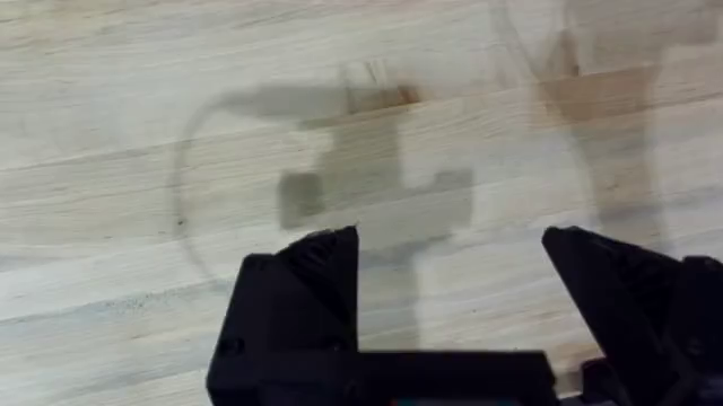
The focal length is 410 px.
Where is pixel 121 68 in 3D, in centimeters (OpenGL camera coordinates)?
(-21.3, 12.5, -36.9)

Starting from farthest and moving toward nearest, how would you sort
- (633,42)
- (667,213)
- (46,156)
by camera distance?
(667,213), (633,42), (46,156)

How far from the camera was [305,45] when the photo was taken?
0.383m

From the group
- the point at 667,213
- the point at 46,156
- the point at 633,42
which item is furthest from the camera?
the point at 667,213

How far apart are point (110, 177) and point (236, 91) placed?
5.62 inches

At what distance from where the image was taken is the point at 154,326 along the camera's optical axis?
16.25 inches

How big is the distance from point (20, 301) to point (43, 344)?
0.156 feet

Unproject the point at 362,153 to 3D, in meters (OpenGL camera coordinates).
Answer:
(0.004, 0.053, -0.406)

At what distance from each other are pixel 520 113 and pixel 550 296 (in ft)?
0.667

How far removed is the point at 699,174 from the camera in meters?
0.450

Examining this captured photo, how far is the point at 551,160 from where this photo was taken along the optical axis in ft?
1.406

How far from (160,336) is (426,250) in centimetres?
28.4

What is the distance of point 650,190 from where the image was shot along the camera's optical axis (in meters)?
0.446

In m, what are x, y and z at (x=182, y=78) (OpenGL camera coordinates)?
(-0.161, 0.118, -0.376)

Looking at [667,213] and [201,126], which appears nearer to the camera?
[201,126]

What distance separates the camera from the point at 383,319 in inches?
17.26

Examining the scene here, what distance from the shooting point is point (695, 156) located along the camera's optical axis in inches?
17.54

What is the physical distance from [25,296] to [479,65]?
0.492 metres

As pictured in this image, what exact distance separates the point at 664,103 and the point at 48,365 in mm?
684

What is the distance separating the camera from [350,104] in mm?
397

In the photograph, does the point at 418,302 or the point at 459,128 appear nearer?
the point at 459,128

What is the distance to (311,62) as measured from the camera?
1.268 feet

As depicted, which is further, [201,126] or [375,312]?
[375,312]
